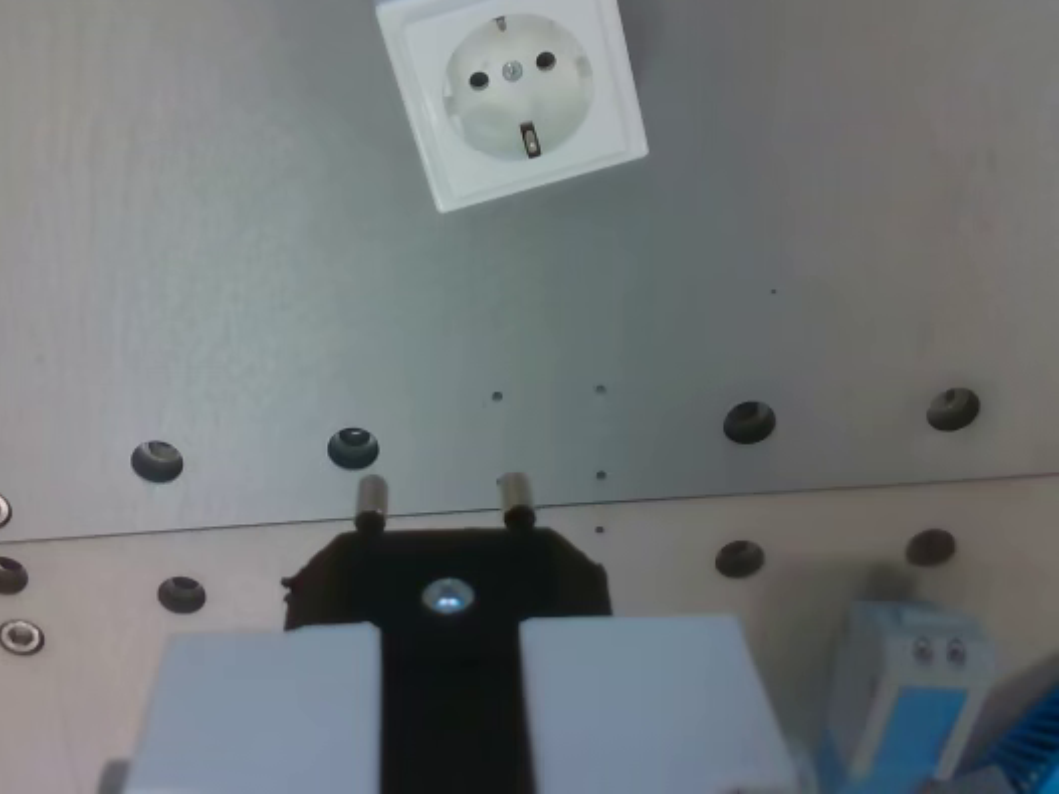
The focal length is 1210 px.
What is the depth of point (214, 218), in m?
0.39
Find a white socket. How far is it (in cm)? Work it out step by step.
Position in the image: (499, 21)
Endpoints: (401, 90), (619, 28)
Span in pixels = √((619 − 401)² + (90 − 28)²) = 227 px
True span ≈ 5.9 cm
Depth = focal length × true span ÷ span in pixels = 1210 × 5.9 ÷ 227 = 31.4 cm
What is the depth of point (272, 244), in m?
0.40
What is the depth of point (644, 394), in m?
0.43
